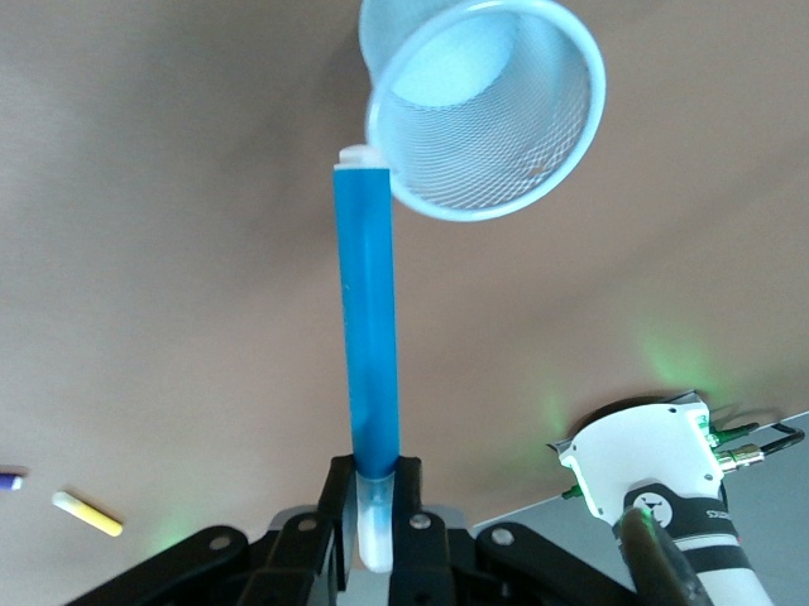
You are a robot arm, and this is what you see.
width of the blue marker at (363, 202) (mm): 14
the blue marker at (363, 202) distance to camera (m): 0.12
